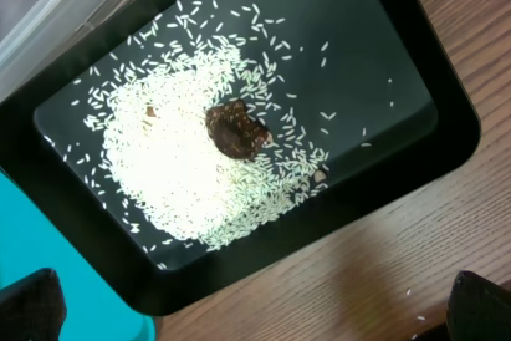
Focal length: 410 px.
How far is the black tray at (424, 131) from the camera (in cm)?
26.2
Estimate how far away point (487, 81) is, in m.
0.27
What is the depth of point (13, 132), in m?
0.28
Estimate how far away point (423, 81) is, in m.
0.27
